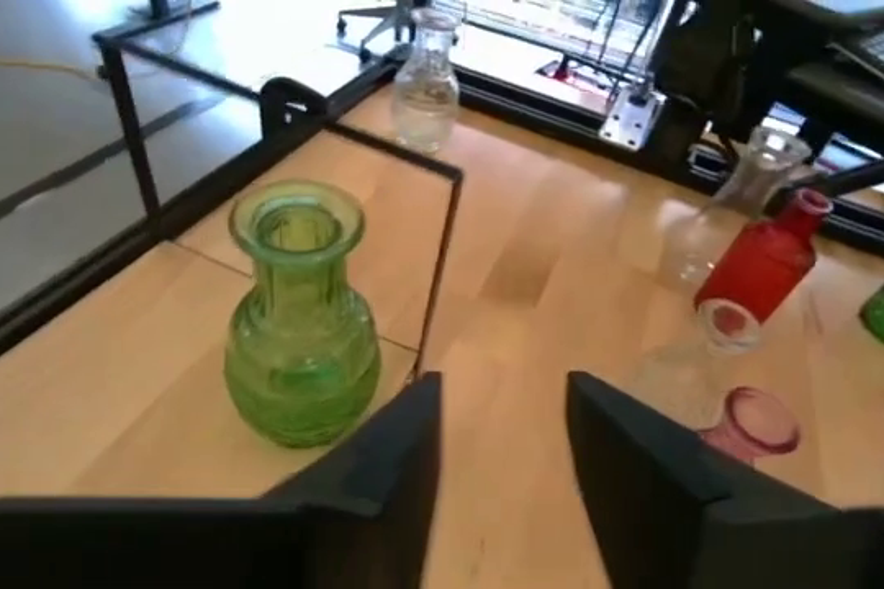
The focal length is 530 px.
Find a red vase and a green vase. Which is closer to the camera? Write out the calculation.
Red vase: pixel (766, 262), depth ~ 41.8 cm
Green vase: pixel (302, 368), depth ~ 23.9 cm
Depths: 23.9 < 41.8
Closer to the camera: green vase
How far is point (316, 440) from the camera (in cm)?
27.4
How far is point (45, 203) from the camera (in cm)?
160.7
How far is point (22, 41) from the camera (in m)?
2.27
